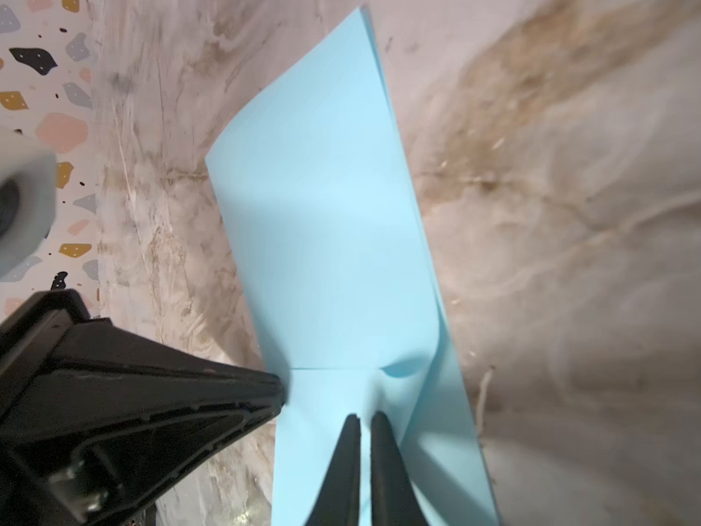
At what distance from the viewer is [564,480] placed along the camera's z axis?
0.06 meters

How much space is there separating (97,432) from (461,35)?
0.15 meters

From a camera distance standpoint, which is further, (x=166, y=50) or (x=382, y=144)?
(x=166, y=50)

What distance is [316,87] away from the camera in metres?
0.11

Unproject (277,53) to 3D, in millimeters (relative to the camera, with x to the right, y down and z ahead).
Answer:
(-30, -81, 123)

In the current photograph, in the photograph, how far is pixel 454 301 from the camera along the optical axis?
0.08m

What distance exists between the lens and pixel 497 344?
6.9 centimetres

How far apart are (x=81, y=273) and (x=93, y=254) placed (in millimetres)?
39

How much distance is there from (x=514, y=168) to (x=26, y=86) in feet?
2.22

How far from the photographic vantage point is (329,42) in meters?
0.10

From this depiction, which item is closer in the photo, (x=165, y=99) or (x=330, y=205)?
(x=330, y=205)

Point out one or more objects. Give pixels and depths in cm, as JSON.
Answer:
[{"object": "paper", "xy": [325, 218], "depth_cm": 10.7}]

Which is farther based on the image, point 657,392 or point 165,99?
point 165,99

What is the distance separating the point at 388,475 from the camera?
6.8 cm

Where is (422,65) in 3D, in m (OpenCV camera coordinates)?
(0.019, -0.050, 0.078)

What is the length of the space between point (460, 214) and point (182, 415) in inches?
4.60

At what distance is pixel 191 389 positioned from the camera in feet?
0.38

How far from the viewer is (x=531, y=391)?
2.55 inches
